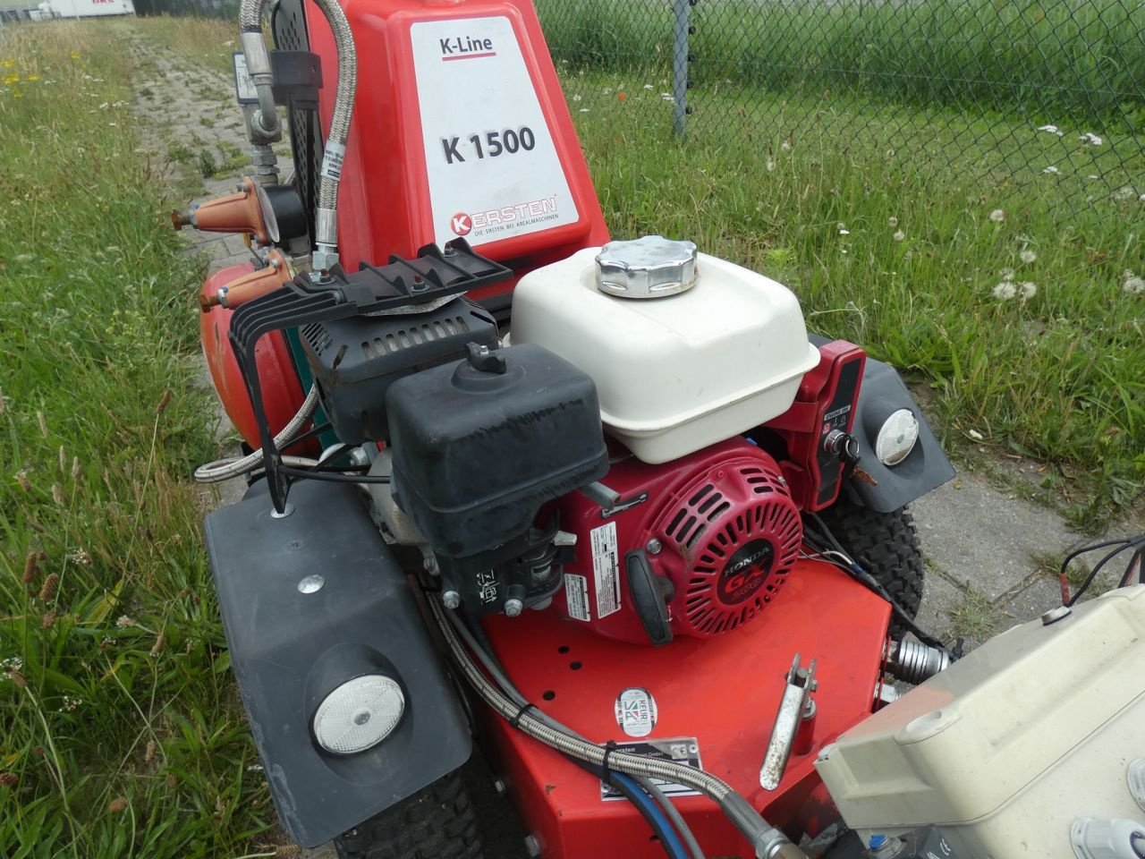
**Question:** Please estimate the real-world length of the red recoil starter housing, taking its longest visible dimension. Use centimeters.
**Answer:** 21.6

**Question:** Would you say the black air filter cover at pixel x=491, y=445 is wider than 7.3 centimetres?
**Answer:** yes

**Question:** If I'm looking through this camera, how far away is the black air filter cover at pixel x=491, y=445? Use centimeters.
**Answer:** 78.2

